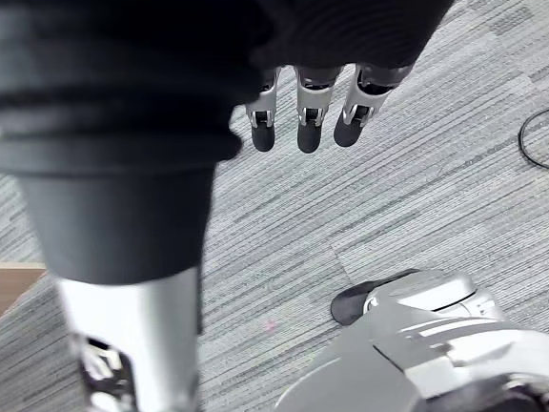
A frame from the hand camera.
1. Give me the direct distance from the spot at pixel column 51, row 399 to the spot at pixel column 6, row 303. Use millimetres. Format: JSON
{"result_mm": 284}
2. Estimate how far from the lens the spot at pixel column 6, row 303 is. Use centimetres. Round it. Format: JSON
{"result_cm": 73}
